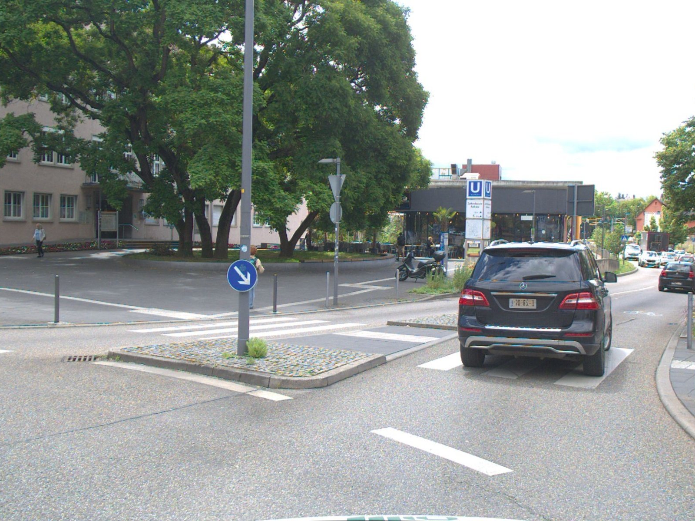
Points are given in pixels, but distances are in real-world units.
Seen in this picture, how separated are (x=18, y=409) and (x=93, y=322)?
8.22 meters

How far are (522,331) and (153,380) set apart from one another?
4537 mm

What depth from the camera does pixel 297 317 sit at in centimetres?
1756

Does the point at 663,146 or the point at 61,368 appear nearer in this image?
the point at 61,368

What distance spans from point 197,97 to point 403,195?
16137 mm

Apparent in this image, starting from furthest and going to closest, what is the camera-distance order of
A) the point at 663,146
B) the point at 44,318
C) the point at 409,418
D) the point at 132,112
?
the point at 132,112 → the point at 663,146 → the point at 44,318 → the point at 409,418

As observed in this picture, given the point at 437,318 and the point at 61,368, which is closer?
the point at 61,368

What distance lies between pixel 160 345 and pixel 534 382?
5.62m

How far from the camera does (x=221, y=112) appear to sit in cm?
2440

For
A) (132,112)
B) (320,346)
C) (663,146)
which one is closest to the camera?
(320,346)

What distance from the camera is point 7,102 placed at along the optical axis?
35.1 meters

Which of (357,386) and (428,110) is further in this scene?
(428,110)

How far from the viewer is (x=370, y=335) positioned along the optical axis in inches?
531

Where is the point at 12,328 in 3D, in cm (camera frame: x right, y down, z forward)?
(-644, 125, 1367)

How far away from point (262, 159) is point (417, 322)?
45.8 feet

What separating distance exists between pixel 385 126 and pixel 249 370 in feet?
75.9

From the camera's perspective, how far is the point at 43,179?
42.0 m

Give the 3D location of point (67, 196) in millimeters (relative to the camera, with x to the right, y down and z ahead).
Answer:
(-17276, -3780, 43811)

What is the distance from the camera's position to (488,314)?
349 inches

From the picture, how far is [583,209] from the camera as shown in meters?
42.2

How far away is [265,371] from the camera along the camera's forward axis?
28.4 feet

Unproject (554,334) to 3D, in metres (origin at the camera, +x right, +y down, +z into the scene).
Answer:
(2.50, 0.86, 8.40)

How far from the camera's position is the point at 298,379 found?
8069 mm
